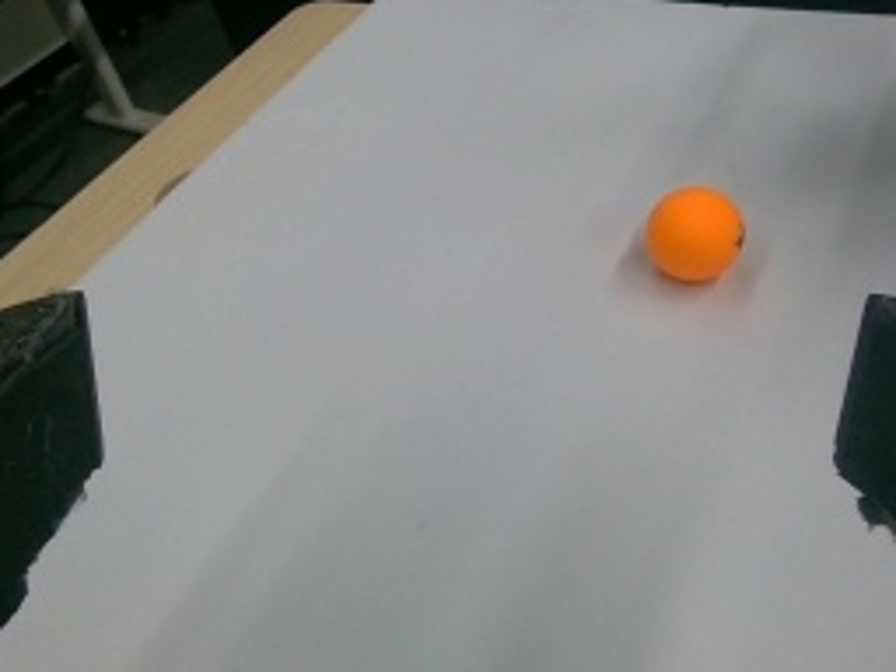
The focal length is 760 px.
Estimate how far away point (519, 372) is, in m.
0.321
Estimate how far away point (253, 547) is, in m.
0.288
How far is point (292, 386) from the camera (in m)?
0.340
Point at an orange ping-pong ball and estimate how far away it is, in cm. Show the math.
Position in the image: (694, 225)
Endpoints: (645, 234), (743, 234)
Apparent size = 743 - 645 = 98 px
True size ~ 3.9 cm
Depth = focal length * true size / apparent size = 760 * 3.9 / 98 = 30.2 cm
